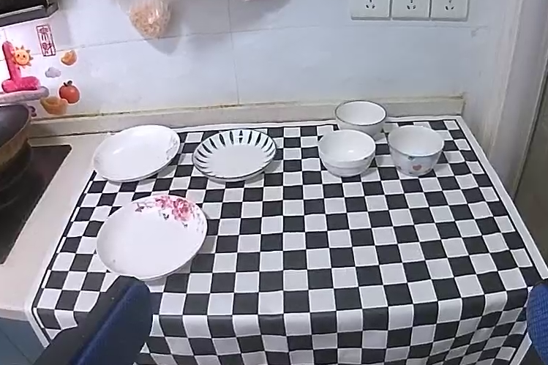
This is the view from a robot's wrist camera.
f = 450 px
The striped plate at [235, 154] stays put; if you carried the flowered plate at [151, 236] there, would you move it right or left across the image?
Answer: right
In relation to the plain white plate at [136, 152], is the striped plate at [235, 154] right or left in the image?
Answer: right
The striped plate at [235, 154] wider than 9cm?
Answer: yes
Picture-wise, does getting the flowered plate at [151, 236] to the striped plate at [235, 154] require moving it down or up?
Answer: up
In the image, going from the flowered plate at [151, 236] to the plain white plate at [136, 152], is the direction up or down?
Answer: up
